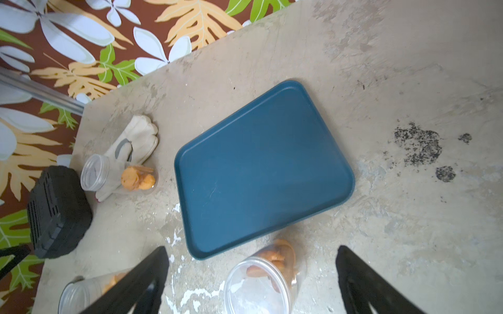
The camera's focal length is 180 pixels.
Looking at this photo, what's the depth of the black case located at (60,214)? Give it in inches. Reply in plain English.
In this image, the depth of the black case located at (60,214) is roughly 17.4 inches.
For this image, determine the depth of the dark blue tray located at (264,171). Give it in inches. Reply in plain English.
The dark blue tray located at (264,171) is at a depth of 12.3 inches.
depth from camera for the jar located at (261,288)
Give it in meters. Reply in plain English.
The jar located at (261,288) is at a depth of 0.163 meters.
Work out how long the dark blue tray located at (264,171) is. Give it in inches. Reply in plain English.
The estimate for the length of the dark blue tray located at (264,171) is 12.2 inches.
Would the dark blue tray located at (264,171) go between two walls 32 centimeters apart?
yes
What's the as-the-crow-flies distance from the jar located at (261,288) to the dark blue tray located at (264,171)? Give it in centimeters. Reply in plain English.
The straight-line distance between the jar located at (261,288) and the dark blue tray located at (264,171) is 17.4 centimeters.
